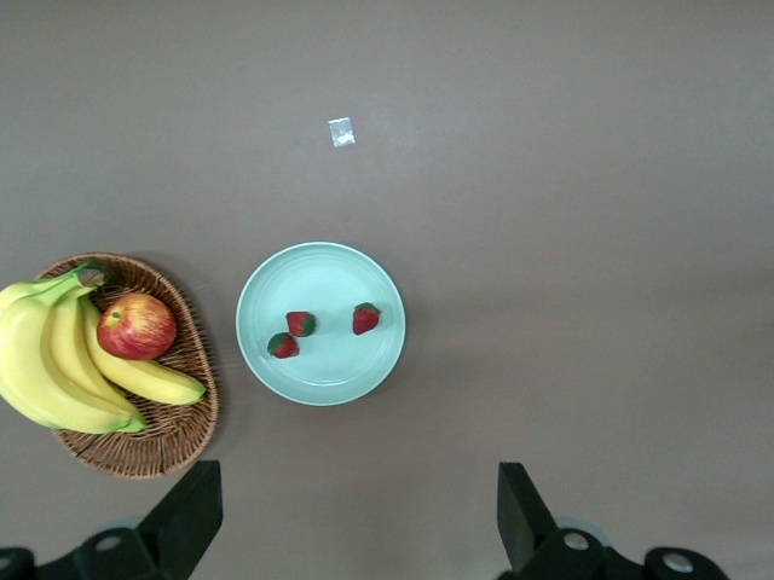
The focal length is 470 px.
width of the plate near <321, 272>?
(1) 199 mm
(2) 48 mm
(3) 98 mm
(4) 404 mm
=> (1) 199 mm
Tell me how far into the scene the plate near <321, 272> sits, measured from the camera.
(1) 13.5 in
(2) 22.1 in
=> (2) 22.1 in
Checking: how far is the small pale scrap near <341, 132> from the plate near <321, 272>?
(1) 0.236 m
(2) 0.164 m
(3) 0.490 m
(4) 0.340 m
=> (2) 0.164 m
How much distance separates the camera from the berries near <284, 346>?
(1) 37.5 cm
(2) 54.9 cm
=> (2) 54.9 cm
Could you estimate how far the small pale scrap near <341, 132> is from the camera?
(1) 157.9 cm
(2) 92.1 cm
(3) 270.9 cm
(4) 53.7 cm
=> (4) 53.7 cm
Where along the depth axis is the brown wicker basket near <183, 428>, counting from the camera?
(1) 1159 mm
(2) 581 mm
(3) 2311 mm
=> (2) 581 mm
